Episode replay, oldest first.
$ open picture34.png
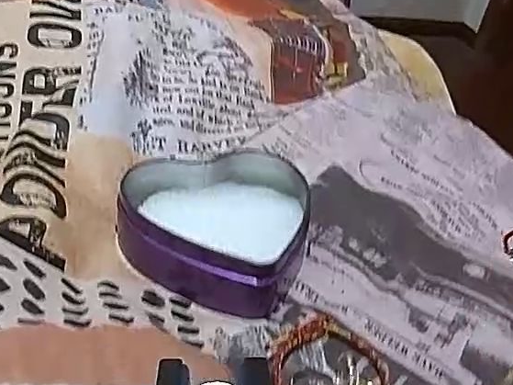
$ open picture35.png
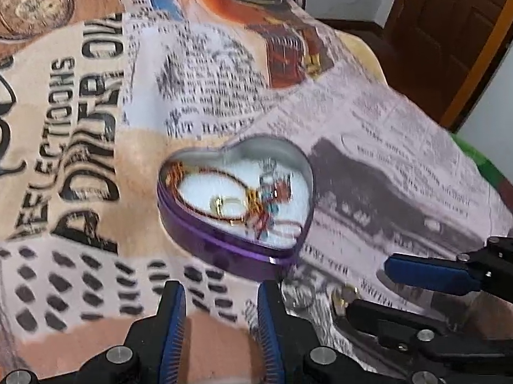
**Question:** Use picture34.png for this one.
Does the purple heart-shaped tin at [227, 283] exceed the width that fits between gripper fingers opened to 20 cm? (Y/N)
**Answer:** N

